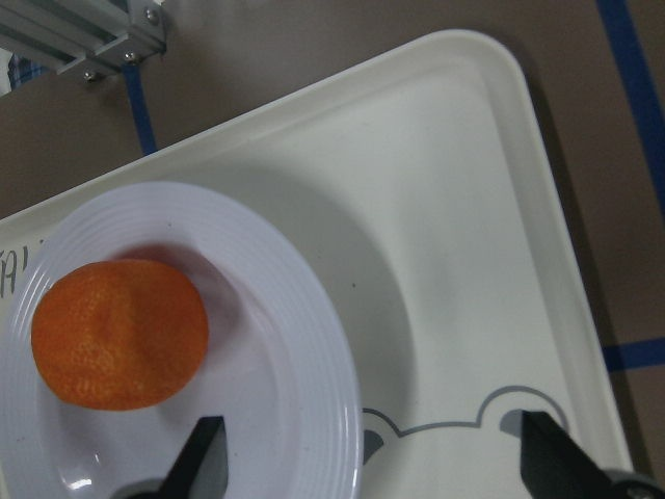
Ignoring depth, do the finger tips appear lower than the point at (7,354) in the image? Yes.
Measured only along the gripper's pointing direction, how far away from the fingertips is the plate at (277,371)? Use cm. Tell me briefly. 7.7cm more.
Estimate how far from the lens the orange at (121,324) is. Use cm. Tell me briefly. The orange at (121,324) sits about 19.8cm away.
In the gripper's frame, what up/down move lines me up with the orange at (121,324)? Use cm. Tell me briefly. Move 2.4cm up.
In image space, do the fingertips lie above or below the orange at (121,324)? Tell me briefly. The fingertips appear below the orange at (121,324) in the shot.
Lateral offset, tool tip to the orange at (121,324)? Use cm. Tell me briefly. About 10.1cm to the left, I think.
